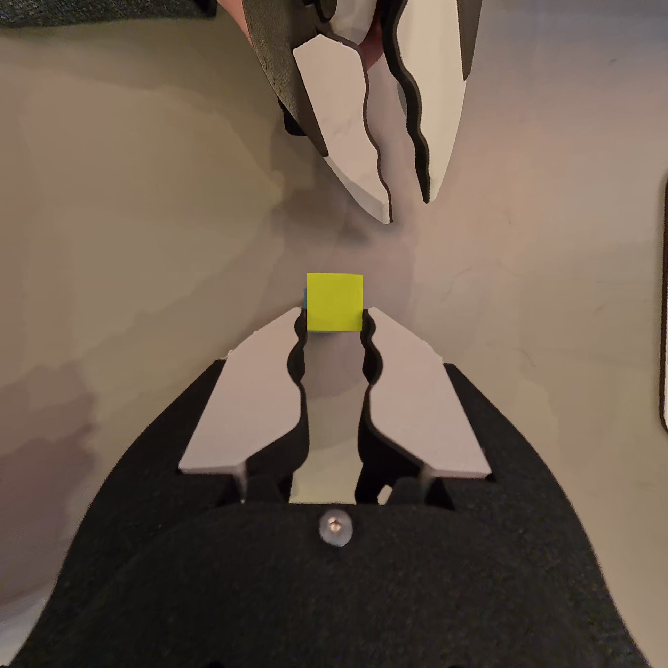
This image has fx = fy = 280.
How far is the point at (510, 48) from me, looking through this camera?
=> Looks like 20.4 centimetres.
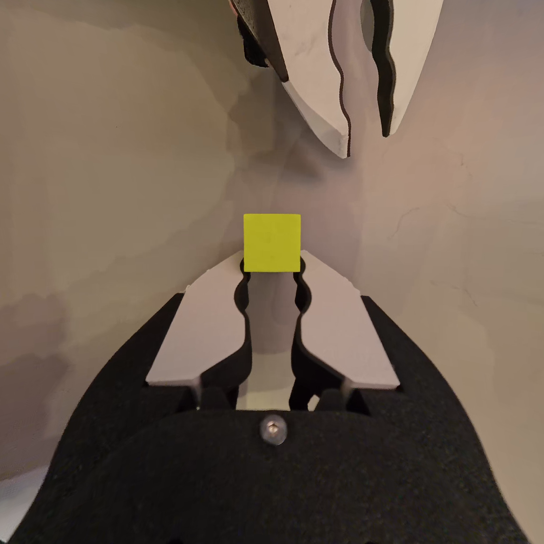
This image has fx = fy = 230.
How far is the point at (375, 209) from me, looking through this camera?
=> Looks like 17.4 centimetres.
